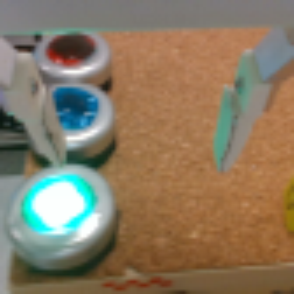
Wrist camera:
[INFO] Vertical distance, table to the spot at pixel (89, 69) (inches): 1.5
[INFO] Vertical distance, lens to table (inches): 9.5
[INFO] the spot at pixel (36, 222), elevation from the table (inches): 1.4
